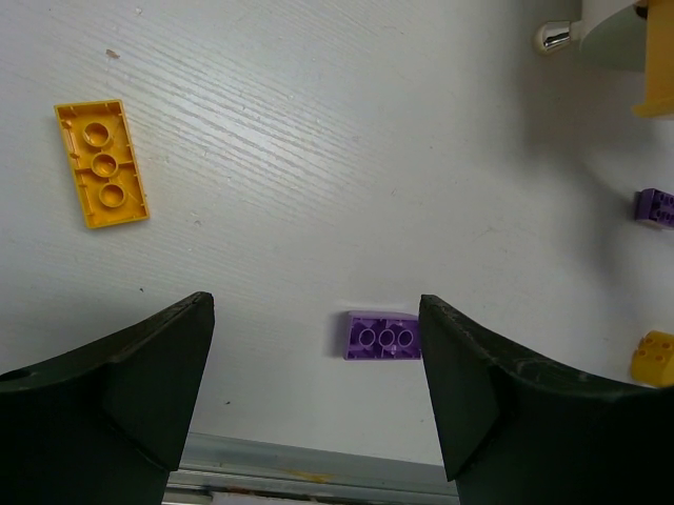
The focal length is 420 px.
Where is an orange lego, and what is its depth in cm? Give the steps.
Pixel: (95, 128)
Edge pixels: (87, 102), (117, 223)
Size in pixels = √((117 − 87)² + (223 − 102)²) = 125 px
True size ≈ 6.4 cm
Depth = focal length × true size / size in pixels = 420 × 6.4 / 125 = 21.5 cm
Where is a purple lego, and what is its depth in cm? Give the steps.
Pixel: (380, 336)
Edge pixels: (382, 312), (382, 359)
Size in pixels = 359 − 312 = 47 px
True size ≈ 3.5 cm
Depth = focal length × true size / size in pixels = 420 × 3.5 / 47 = 31.3 cm
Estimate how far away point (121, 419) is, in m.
0.086
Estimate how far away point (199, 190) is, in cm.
25.7
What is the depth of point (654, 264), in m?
0.445
